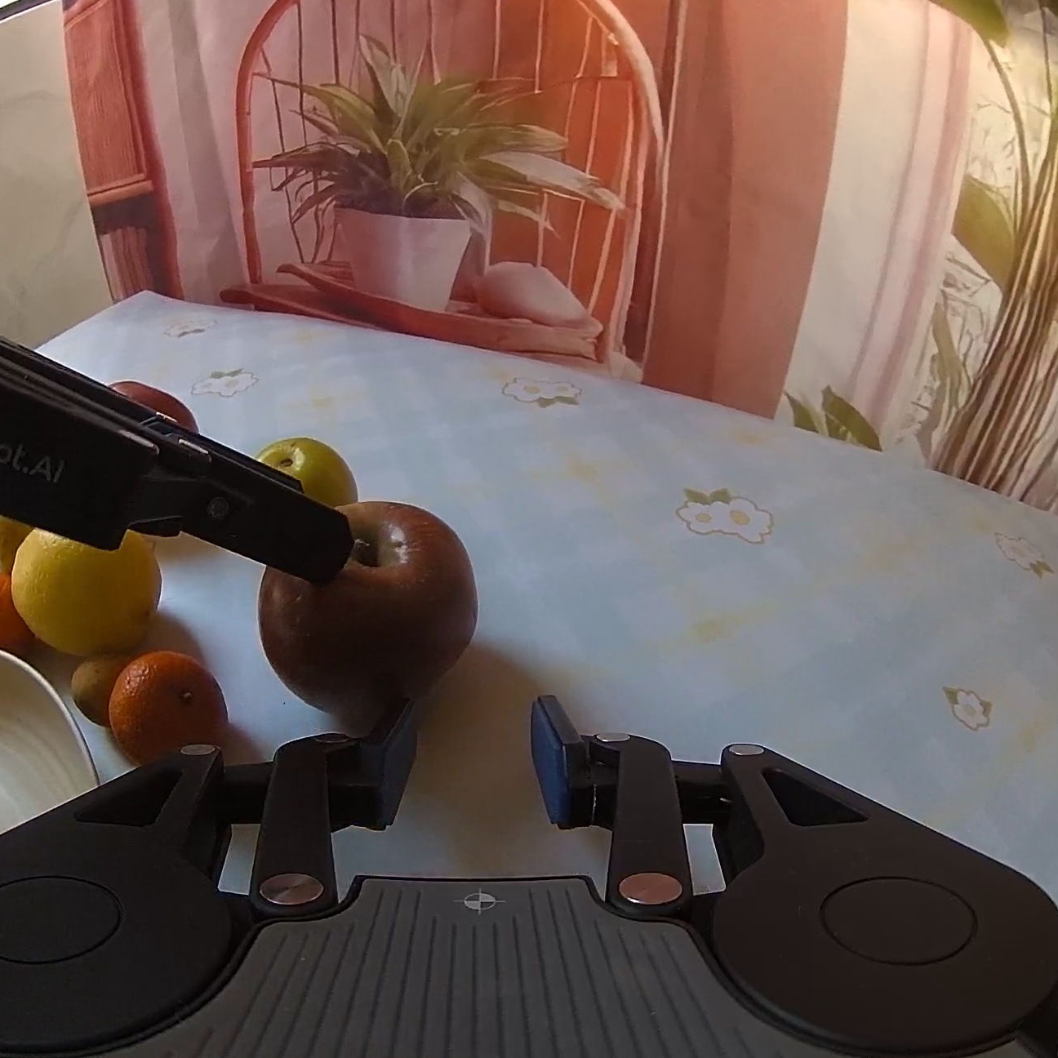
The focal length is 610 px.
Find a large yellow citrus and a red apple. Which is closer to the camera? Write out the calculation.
Large yellow citrus: pixel (85, 599), depth ≈ 17.6 cm
Red apple: pixel (366, 639), depth ≈ 15.0 cm
Compare the depths: 15.0 < 17.6
Answer: red apple
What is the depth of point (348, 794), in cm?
9.1
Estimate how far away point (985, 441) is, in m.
0.327
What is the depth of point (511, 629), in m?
0.216
